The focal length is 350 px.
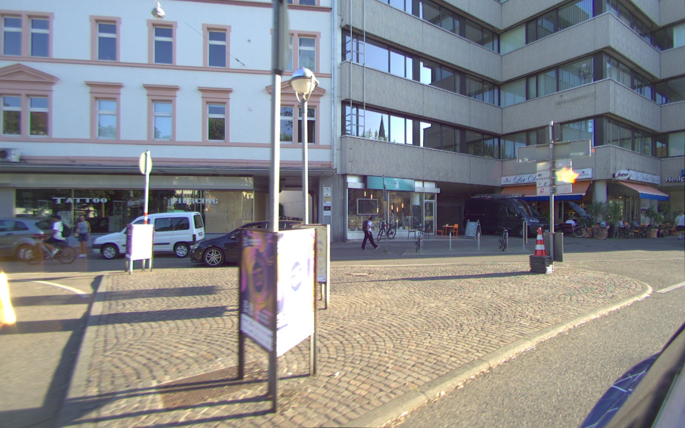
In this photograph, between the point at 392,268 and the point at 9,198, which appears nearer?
the point at 392,268

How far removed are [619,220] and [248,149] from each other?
884 inches

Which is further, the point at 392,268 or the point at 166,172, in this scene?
the point at 166,172

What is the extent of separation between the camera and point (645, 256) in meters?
12.7

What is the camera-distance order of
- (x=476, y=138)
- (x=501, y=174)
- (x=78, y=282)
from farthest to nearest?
1. (x=476, y=138)
2. (x=501, y=174)
3. (x=78, y=282)

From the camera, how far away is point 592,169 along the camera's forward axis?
2206cm

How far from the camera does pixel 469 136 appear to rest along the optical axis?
29973mm

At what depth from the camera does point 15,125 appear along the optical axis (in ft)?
63.7

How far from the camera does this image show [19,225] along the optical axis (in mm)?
14564

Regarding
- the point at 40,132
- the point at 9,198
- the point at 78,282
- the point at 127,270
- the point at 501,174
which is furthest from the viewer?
the point at 501,174

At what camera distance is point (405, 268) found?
393 inches

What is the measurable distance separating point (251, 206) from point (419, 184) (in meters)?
10.4

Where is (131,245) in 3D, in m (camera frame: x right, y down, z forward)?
(-5.32, 0.88, 9.15)

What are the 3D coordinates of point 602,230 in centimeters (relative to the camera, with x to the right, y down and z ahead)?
(1595, 120, 2133)

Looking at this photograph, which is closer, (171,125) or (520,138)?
(171,125)

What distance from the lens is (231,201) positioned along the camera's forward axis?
18629 millimetres

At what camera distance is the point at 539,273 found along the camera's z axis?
29.0 ft

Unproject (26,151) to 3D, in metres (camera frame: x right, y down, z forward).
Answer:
(-15.25, -2.76, 17.35)

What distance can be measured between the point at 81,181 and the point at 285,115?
19145mm

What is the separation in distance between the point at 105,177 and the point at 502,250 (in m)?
19.3

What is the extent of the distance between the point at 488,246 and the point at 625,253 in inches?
204

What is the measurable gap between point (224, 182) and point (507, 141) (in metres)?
21.7

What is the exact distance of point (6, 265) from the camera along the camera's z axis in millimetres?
11945
